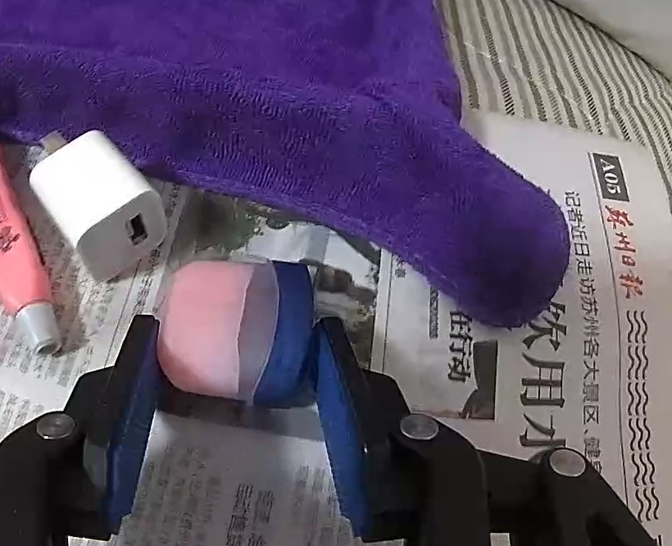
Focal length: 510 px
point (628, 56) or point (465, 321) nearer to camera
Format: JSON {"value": "point (465, 321)"}
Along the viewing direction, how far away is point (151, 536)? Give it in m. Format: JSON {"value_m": 0.100}
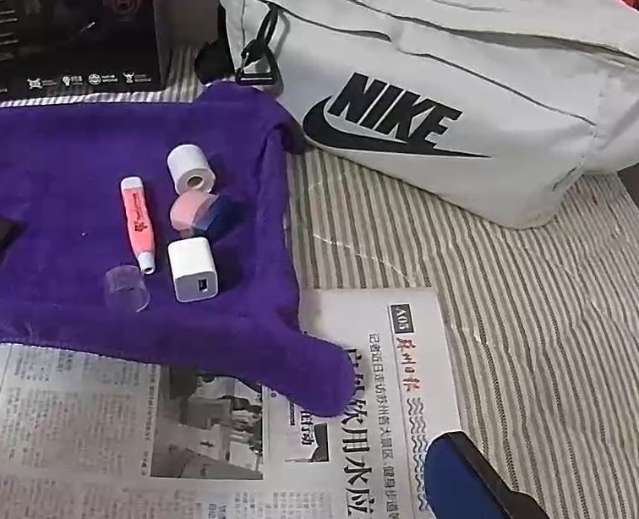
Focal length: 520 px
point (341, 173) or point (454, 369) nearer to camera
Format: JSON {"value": "point (454, 369)"}
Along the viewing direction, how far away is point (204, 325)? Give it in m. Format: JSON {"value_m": 0.270}
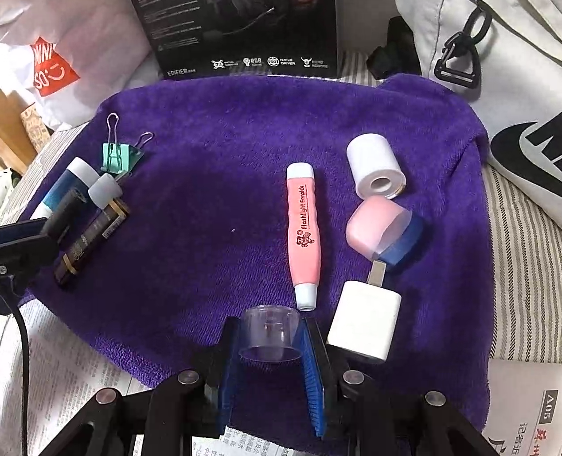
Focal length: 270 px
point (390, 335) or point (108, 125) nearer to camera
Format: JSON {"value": "point (390, 335)"}
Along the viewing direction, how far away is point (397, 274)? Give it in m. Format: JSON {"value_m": 0.131}
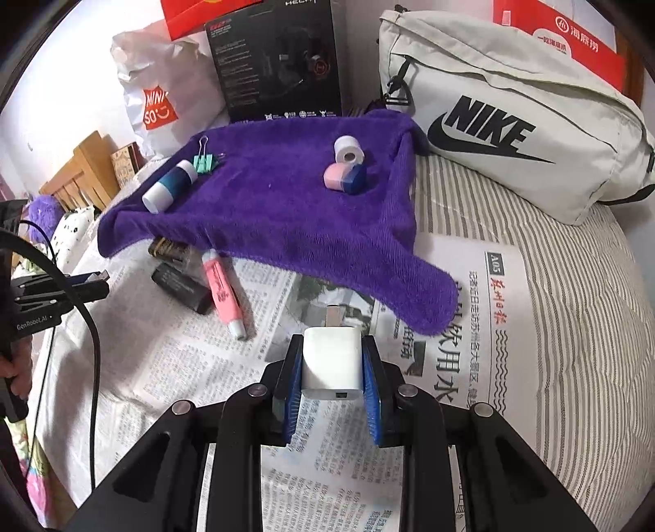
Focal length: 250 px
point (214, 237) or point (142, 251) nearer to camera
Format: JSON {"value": "point (214, 237)"}
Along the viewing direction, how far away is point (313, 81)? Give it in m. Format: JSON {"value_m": 0.293}
